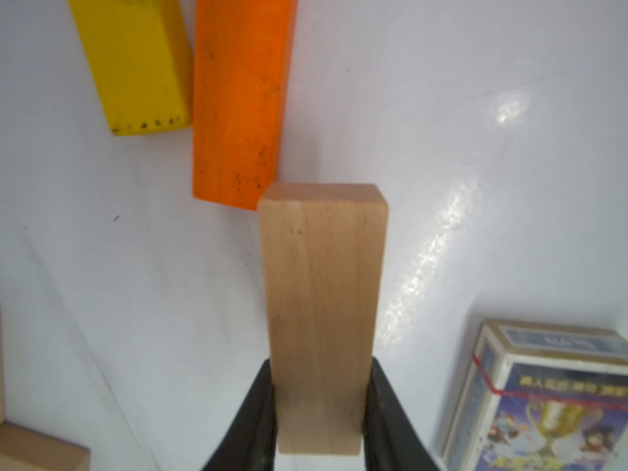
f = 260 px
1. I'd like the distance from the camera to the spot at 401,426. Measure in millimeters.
about 67 millimeters
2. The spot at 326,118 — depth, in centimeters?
about 9.7 centimeters
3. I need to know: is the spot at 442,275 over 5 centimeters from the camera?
yes
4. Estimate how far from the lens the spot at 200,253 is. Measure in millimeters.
about 122 millimeters
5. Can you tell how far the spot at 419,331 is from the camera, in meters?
about 0.126 meters
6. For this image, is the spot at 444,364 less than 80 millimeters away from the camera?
no
